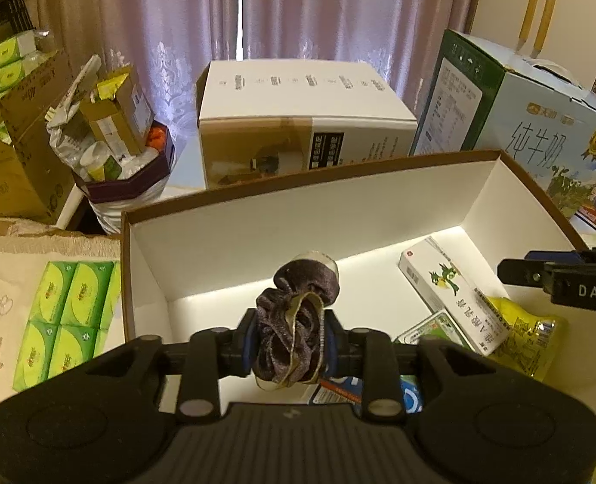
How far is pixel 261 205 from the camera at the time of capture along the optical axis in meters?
0.22

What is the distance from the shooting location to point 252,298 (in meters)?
0.28

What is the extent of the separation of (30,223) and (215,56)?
889 mm

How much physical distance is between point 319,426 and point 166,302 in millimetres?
244

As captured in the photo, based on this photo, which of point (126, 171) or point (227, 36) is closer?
point (126, 171)

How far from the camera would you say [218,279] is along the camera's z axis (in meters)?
0.27

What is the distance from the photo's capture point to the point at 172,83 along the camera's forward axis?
115.4 cm

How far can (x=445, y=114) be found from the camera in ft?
1.02

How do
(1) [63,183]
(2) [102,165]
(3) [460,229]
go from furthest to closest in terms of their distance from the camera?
1. (1) [63,183]
2. (2) [102,165]
3. (3) [460,229]

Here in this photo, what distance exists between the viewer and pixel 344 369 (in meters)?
0.10

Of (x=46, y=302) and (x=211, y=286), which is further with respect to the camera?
(x=46, y=302)

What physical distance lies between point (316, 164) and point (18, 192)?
833 millimetres

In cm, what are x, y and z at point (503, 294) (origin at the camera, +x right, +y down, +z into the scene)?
(22.9, 5.9, 30.2)

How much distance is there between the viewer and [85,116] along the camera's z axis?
0.67 metres

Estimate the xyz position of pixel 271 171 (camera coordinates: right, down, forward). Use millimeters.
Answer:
(-22, -60, 270)

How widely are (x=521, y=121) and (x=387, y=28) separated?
3.267 feet

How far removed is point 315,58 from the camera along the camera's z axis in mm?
1084

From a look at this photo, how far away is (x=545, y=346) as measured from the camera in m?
0.23

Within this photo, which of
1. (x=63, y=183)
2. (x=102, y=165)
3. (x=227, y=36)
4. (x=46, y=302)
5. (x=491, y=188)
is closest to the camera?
(x=491, y=188)

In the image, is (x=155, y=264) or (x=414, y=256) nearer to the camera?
(x=155, y=264)

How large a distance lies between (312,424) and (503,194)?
32.3 centimetres

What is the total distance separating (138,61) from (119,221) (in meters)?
0.76

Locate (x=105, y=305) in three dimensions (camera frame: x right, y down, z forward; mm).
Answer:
(-313, 104, 449)
